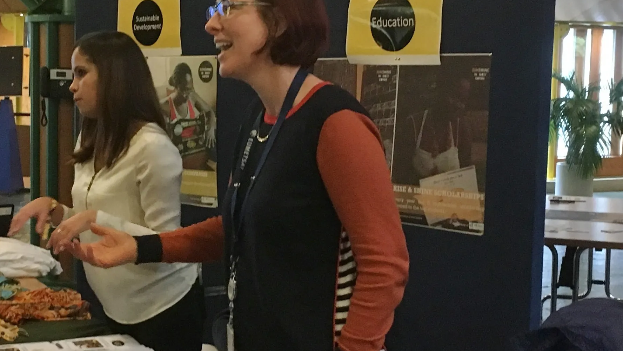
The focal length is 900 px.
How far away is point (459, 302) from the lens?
2.50 meters

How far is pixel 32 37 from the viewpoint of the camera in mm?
3891

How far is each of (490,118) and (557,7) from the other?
11.6 meters

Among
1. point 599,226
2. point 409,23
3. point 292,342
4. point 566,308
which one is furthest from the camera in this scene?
point 599,226

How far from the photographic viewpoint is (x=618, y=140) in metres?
15.0

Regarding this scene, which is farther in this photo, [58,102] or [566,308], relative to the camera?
[58,102]

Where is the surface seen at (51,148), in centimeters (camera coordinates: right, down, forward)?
(-113, -12, 386)

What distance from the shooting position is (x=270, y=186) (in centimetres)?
175

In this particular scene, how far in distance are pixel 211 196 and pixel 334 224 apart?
1.46m

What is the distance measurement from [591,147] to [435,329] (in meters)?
6.17

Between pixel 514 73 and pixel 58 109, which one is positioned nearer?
pixel 514 73

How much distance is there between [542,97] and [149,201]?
1115mm

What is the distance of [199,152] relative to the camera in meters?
3.17

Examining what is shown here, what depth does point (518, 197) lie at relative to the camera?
2.37 metres

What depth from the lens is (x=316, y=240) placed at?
174 centimetres

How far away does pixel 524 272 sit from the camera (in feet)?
7.81

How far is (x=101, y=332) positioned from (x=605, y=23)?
13.7 metres

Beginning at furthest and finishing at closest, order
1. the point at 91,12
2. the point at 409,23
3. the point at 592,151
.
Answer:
the point at 592,151 → the point at 91,12 → the point at 409,23

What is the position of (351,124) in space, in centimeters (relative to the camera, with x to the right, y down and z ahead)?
(8, -10, 170)

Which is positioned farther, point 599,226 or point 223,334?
point 599,226

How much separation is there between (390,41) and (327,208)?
38.3 inches

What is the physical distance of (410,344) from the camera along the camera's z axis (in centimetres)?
260

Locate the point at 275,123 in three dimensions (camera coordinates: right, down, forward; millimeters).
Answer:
(-72, -106, 1808)
